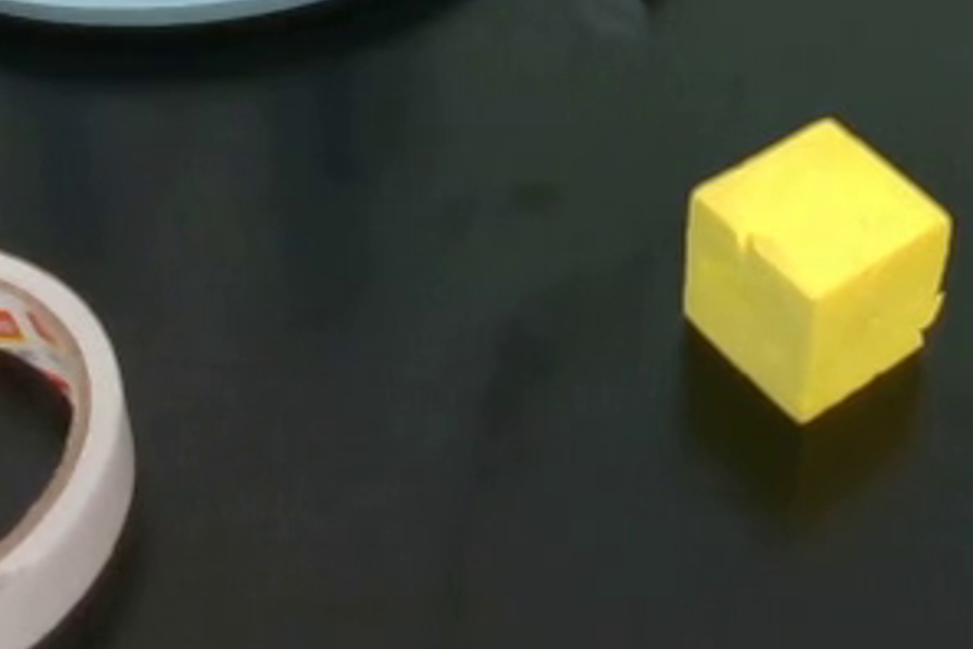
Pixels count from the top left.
How far off is the yellow cube from whoever took this picture? 0.395m
Quick check: width of the yellow cube? 0.056m
